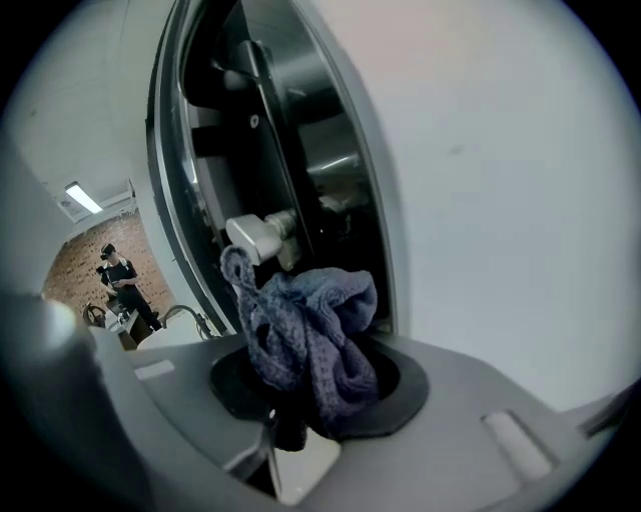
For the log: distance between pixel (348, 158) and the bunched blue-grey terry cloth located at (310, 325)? As the crow flies, pixel (348, 158) to the bunched blue-grey terry cloth located at (310, 325) is 80 mm.
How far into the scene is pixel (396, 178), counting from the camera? From the viewpoint of this photo, pixel (396, 178) is 60 mm away.
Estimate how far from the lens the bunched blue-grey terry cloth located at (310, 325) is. Along the camera's viewing axis, the bunched blue-grey terry cloth located at (310, 325) is 72 mm out.
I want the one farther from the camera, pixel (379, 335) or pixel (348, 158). From the camera's viewpoint, the farther of pixel (379, 335) and pixel (348, 158) is pixel (379, 335).
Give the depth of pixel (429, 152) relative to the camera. Measured from the camera, pixel (429, 152) is 49 mm away.
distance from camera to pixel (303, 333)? Pixel (303, 333) is at a depth of 69 mm.
